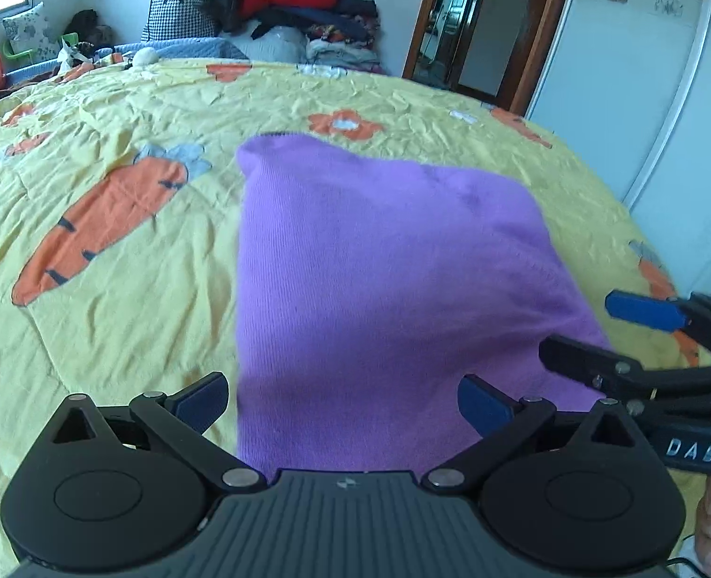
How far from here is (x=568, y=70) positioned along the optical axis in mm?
939

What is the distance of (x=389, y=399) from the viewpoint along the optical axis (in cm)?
14.9

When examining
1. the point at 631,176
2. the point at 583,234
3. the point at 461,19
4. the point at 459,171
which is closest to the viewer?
the point at 459,171

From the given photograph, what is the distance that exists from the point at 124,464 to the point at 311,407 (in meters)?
0.09

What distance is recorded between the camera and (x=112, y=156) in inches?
10.70

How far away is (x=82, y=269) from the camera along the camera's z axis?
182 millimetres

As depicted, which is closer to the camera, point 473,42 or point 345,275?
point 345,275

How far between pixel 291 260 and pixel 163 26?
1.97 meters

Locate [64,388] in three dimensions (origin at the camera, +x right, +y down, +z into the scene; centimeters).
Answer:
(-15.1, 5.2, 13.0)

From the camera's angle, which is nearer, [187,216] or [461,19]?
[187,216]

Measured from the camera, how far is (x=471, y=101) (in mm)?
664

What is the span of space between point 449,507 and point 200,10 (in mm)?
2080

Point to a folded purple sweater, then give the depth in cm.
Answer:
[378,280], 18.2 cm

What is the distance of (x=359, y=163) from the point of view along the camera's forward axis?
0.29 m

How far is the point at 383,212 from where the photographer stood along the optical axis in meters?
0.22

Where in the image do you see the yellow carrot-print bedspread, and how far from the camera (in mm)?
[115, 121], 328 mm

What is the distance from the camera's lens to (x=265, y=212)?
199 millimetres

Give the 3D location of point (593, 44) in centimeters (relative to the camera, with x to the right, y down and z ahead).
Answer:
(82.5, -83.9, 76.3)

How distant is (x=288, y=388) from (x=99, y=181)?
27.2cm
